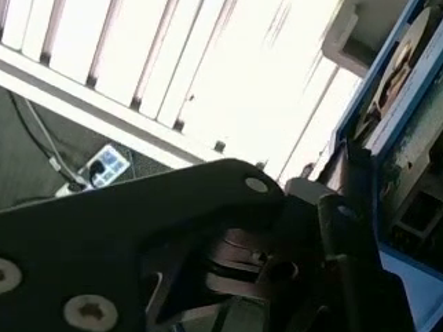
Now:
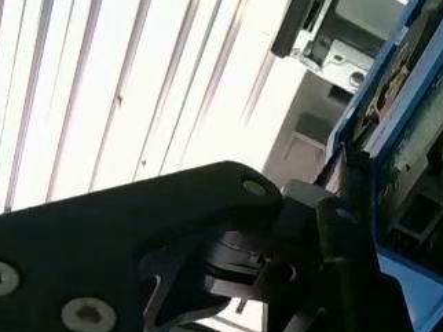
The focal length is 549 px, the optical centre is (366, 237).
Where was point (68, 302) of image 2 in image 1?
on the gripper
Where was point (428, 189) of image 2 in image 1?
moved
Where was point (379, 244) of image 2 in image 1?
moved
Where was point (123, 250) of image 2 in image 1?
on the gripper
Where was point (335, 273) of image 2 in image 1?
on the gripper
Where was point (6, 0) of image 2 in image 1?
out of view
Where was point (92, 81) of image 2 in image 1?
out of view
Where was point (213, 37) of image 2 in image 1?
out of view
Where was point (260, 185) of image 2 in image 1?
on the gripper
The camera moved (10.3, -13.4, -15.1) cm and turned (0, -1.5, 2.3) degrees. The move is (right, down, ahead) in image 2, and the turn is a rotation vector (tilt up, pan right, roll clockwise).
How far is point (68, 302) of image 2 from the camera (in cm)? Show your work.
Same point in image 1: it moves with the camera, so can't triangulate
Estimated depth ≈ 6.8 cm
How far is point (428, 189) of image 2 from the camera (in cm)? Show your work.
Same point in image 1: it moved, so can't triangulate
Estimated depth ≈ 12.3 cm
